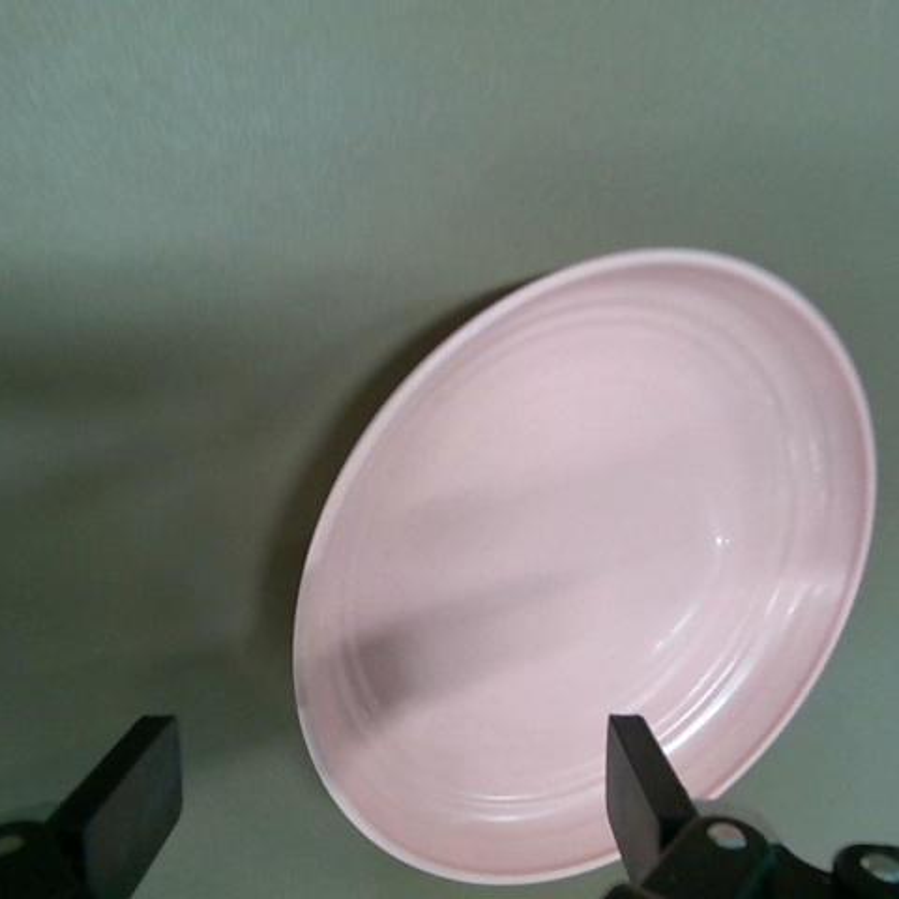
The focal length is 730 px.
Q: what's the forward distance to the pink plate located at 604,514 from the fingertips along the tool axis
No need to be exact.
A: 7 centimetres.
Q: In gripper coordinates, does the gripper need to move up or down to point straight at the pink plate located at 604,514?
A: Up.
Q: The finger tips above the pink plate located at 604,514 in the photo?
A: No.
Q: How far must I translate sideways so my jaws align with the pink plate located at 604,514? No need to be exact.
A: Right by 6 centimetres.
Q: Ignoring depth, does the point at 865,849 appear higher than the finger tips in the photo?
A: No.
